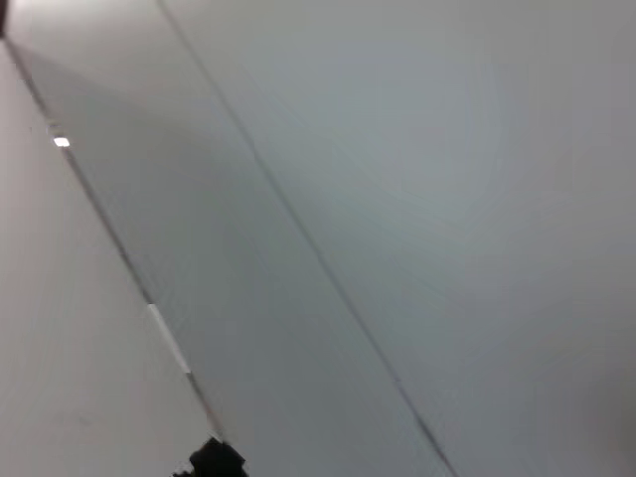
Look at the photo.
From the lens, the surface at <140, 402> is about 86.3 centimeters away.
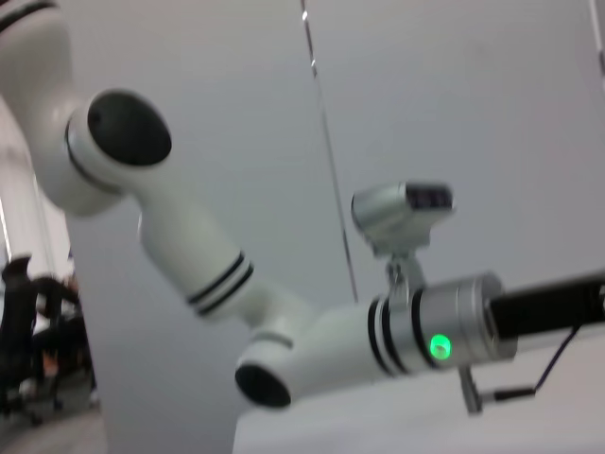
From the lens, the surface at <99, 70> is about 79.6 centimeters away.
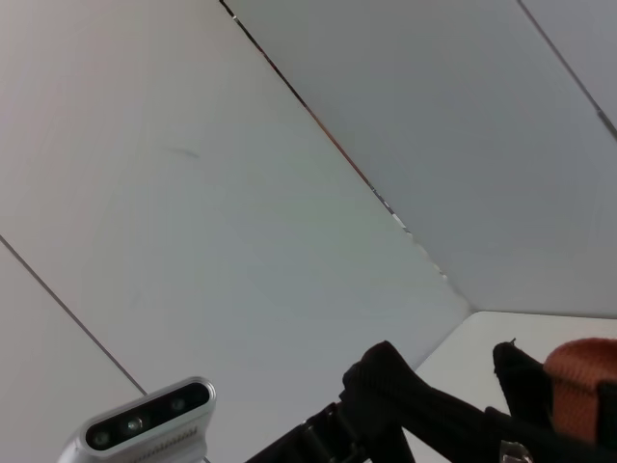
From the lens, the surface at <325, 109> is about 73.8 centimeters away.
